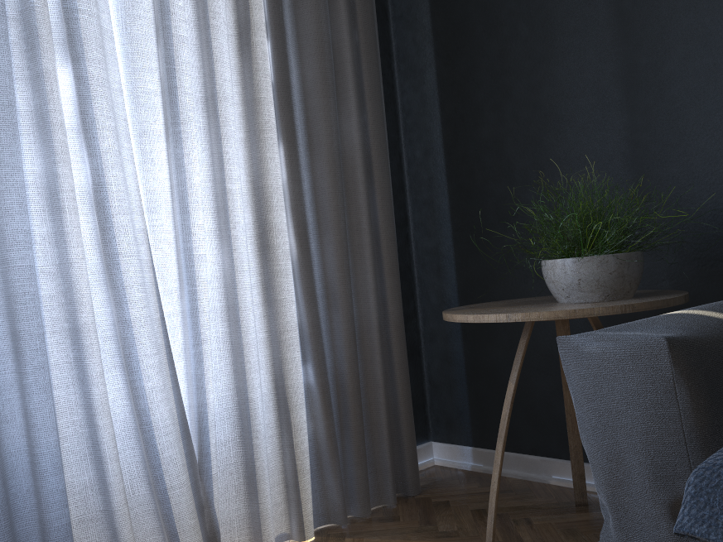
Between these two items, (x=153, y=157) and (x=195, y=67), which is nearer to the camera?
(x=153, y=157)

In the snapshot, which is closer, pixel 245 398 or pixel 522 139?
pixel 245 398

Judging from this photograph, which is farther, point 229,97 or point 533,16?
point 533,16

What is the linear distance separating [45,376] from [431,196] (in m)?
1.52

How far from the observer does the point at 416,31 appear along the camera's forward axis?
8.67 feet

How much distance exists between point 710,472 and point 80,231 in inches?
51.6

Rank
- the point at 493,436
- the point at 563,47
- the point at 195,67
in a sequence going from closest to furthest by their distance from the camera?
the point at 195,67 → the point at 563,47 → the point at 493,436

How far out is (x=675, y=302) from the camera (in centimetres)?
165

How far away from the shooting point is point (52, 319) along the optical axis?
1.60 m

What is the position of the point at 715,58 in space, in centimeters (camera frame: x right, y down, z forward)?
(92, -55, 192)

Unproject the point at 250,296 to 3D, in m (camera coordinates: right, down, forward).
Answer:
(-0.30, 0.07, 1.96)

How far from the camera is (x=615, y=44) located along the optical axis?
2.11 meters

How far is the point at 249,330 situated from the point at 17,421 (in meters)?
0.61

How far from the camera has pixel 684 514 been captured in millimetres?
1062

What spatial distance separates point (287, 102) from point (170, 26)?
0.39 m

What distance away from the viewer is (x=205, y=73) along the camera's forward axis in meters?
1.94

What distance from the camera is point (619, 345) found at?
120cm

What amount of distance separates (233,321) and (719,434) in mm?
1196

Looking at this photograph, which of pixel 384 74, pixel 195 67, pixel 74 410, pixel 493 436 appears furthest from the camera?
pixel 384 74

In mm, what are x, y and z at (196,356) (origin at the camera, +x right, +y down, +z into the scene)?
(-413, 214, 1833)

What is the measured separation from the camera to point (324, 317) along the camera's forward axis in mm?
2192

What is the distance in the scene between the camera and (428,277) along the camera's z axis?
268 cm

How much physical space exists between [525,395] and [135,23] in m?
1.62
